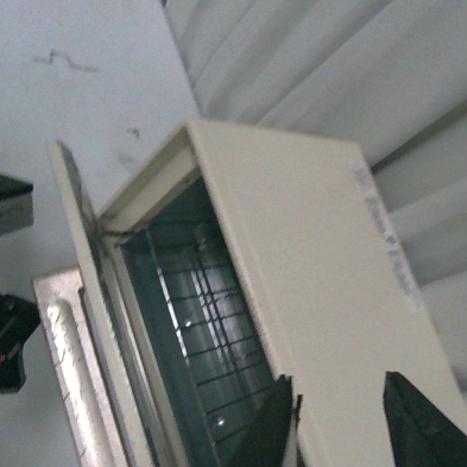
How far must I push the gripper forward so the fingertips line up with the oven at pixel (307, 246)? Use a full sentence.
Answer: Ignoring sideways offset, the oven at pixel (307, 246) is ahead of the fingertips along the gripper's axis by 23.0 centimeters.
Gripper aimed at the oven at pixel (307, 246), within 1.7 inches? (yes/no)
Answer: No.
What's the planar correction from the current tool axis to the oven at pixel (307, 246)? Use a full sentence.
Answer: To center the oven at pixel (307, 246) on the tool axis, the gripper moves 0.9 centimeters right and 8.2 centimeters down.
